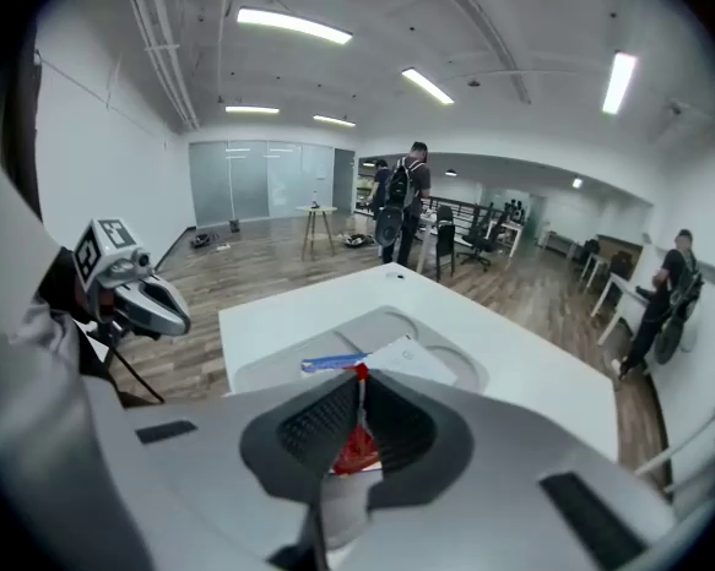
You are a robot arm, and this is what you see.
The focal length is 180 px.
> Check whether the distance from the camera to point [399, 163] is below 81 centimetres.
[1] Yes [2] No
[2] No
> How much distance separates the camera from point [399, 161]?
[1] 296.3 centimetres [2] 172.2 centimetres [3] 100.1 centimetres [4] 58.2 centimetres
[2] 172.2 centimetres
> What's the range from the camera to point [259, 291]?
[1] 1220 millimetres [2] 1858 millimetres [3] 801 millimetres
[2] 1858 millimetres
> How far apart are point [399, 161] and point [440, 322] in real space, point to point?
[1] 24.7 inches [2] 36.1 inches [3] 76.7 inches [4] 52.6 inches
[3] 76.7 inches
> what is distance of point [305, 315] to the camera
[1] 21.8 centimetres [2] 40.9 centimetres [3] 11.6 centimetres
[2] 40.9 centimetres
